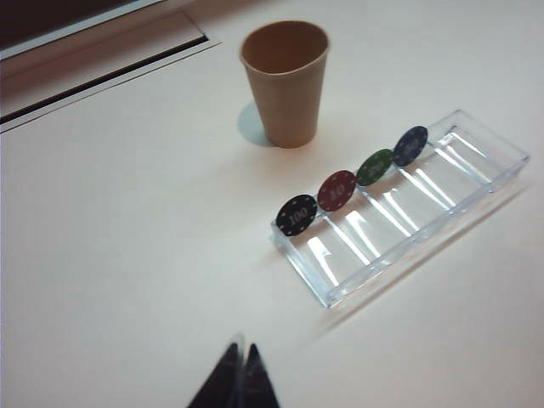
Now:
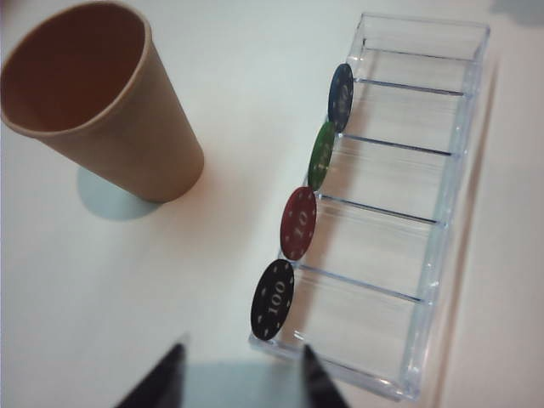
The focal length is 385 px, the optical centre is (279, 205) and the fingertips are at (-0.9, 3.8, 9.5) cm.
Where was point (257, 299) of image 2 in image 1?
[288, 204]
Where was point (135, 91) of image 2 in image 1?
[303, 73]
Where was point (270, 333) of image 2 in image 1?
[284, 230]
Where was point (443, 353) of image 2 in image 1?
[363, 303]
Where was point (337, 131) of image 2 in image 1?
[395, 163]
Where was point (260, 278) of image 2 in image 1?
[297, 195]
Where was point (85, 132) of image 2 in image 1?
[268, 77]
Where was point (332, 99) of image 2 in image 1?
[402, 141]
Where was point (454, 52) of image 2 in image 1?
[500, 161]
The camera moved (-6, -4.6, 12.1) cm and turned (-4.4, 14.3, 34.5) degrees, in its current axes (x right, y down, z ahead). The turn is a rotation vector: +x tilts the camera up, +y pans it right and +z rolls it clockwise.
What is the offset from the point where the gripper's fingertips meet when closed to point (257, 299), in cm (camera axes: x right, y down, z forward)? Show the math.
In image 1: (288, 204)
Lens distortion: small
Without the rotation = (288, 204) rotated by (4.4, -14.3, -34.5) degrees = (185, 199)
Disparity in y = 199 − 299 = -100 px
Pixels from centre = 199 − 205 = -6 px
Depth = (focal length × move down − pixels from centre × move ahead) ÷ disparity = (385 × (-4.6) − (-6) × 12.1) ÷ (-100) = (-1771 − (-72.6)) ÷ (-100) = -1698.4 ÷ (-100) = 17.0 cm
Right of the camera = (x − centre x) × depth ÷ focal length = (257 − 279) × 17.0 ÷ 385 = -1.0 cm
Down from the camera = (y − centre y) × depth ÷ focal length = (299 − 205) × 17.0 ÷ 385 = 4.2 cm
Offset = (right, down, depth) − fingertips = (-1.0, 4.2, 17.0) − (-0.9, 3.8, 9.5) = (-0.1, 0.4, 7.5) cm
Between the fingers? no
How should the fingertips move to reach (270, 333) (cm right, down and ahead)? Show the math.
In image 1: (284, 230)
Lens distortion: small
Without the rotation = (284, 230) rotated by (4.4, -14.3, -34.5) degrees = (197, 224)
Disparity in y = 224 − 333 = -109 px
Pixels from centre = 224 − 205 = 19 px
Depth = (focal length × move down − pixels from centre × move ahead) ÷ disparity = (385 × (-4.6) − 19 × 12.1) ÷ (-109) = (-1771 − 229.9) ÷ (-109) = -2000.9 ÷ (-109) = 18.4 cm
Right of the camera = (x − centre x) × depth ÷ focal length = (270 − 279) × 18.4 ÷ 385 = -0.4 cm
Down from the camera = (y − centre y) × depth ÷ focal length = (333 − 205) × 18.4 ÷ 385 = 6.1 cm
Offset = (right, down, depth) − fingertips = (-0.4, 6.1, 18.4) − (-0.9, 3.8, 9.5) = (0.5, 2.3, 8.9) cm
Between the fingers? no
